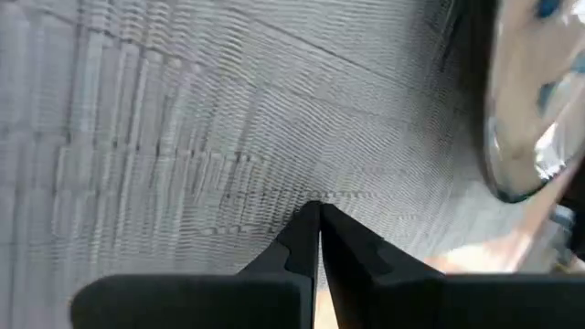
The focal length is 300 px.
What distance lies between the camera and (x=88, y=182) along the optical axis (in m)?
0.066

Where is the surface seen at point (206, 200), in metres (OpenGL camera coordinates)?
(-0.025, -0.009, -0.083)

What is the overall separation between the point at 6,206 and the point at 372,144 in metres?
0.104

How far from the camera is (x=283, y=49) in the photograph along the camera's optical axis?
8.0 centimetres

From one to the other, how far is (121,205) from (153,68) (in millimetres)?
33

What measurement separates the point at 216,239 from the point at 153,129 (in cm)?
3.8

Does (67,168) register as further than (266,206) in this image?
No

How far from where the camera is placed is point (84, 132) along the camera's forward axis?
6.2 centimetres

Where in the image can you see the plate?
(539,100)

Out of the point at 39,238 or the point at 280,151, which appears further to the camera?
the point at 280,151

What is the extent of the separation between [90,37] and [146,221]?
4.4 centimetres

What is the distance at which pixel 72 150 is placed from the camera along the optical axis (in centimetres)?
6.2

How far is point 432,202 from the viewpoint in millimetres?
150

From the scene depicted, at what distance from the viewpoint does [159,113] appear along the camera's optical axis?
69 millimetres

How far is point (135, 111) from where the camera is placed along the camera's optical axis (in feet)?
0.216

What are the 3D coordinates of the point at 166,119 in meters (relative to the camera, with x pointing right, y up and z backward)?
(-0.030, 0.011, -0.070)

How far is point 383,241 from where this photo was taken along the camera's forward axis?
0.243ft
